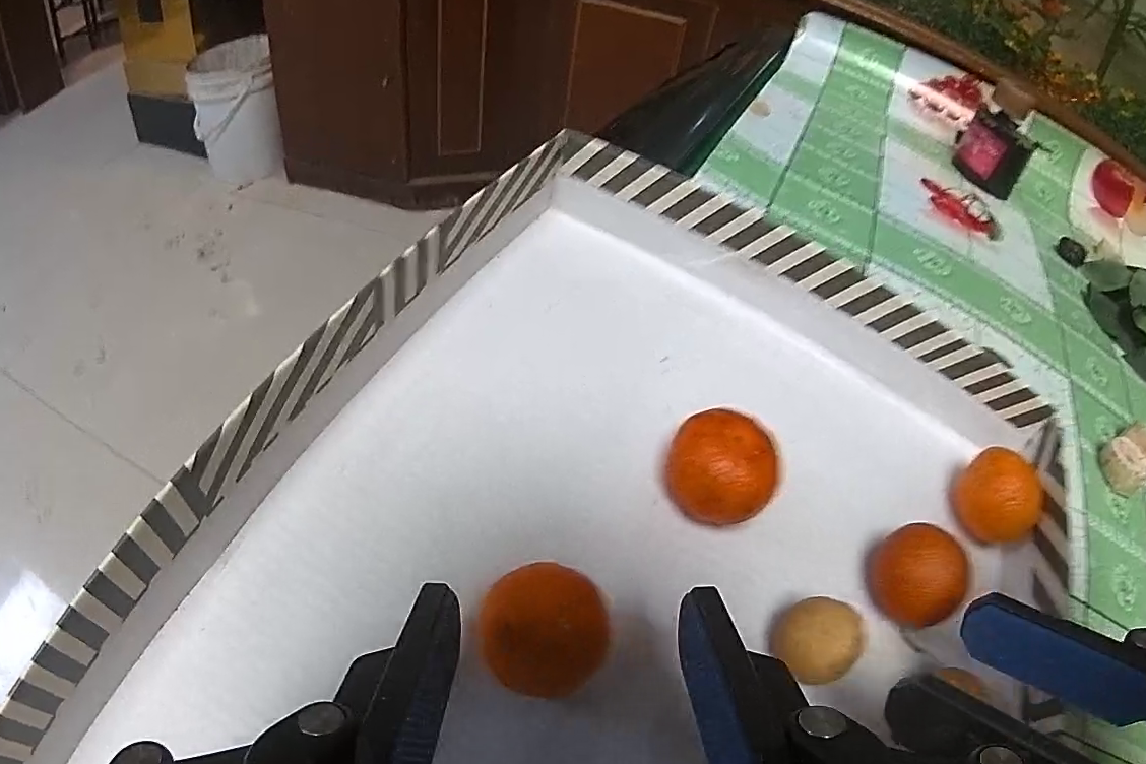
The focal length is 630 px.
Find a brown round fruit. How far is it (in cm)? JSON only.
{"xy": [543, 619], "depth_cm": 12.8}
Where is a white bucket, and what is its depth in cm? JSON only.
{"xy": [227, 82], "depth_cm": 123.2}
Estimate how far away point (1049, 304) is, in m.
0.298
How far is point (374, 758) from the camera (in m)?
0.072
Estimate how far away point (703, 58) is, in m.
1.043
